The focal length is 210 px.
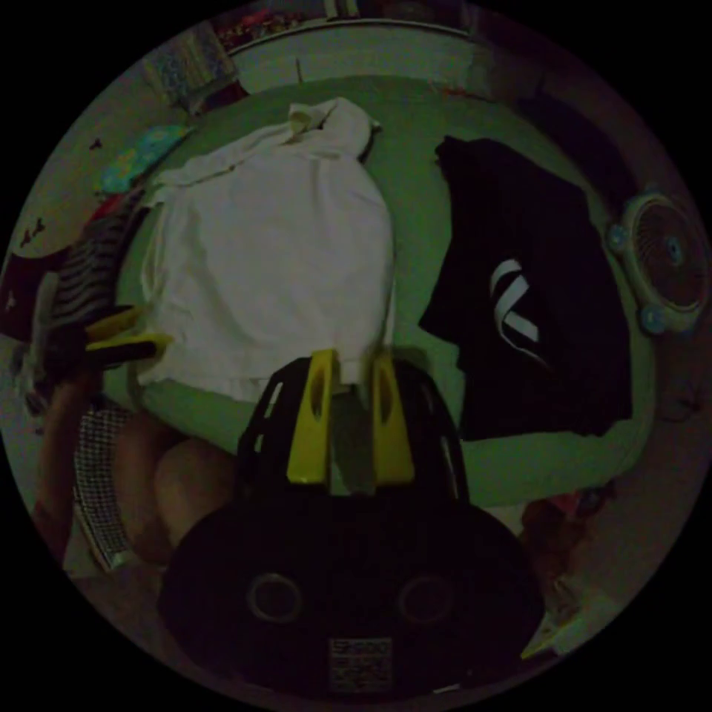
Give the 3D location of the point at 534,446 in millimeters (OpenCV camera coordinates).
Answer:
(222, 108, 195)

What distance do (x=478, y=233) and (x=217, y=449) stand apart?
411 millimetres

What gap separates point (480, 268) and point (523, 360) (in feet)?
0.337

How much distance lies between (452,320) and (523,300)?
7.7cm

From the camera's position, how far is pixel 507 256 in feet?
0.478

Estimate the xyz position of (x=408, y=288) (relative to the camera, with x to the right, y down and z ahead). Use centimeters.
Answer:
(5.5, -8.2, 22.3)

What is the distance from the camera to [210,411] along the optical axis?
226 millimetres

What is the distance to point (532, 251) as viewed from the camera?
133 mm

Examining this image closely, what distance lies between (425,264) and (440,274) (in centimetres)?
2.2

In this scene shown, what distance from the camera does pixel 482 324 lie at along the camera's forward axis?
18.7cm

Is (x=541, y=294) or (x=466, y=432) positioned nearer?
(x=541, y=294)

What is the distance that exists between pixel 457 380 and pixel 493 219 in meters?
0.174

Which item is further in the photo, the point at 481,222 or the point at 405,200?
the point at 405,200

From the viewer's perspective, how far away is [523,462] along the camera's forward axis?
0.196 meters

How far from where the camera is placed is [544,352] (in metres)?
0.151

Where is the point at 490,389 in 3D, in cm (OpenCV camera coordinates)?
(13.7, 2.9, 19.2)

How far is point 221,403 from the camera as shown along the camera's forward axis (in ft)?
0.736

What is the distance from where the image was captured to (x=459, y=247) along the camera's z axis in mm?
207

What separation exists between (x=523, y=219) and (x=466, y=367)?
165mm

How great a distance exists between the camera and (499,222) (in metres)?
0.148

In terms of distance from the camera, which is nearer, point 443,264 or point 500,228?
point 500,228
